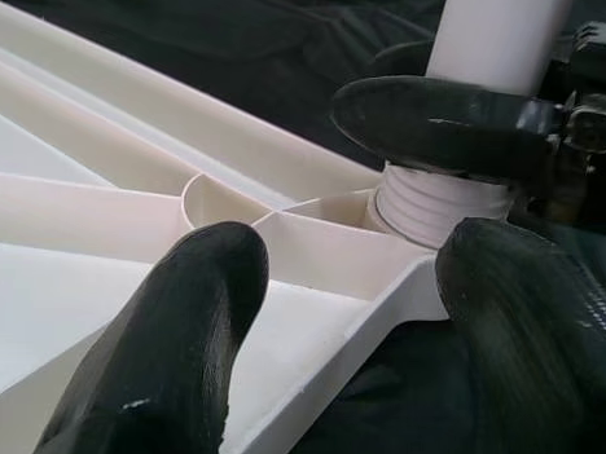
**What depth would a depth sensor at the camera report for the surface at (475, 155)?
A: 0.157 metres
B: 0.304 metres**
A: 0.157 metres

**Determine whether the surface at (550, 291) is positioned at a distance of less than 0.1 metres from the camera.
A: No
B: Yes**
B: Yes

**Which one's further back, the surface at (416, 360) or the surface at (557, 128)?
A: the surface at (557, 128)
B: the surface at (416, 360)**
B: the surface at (416, 360)

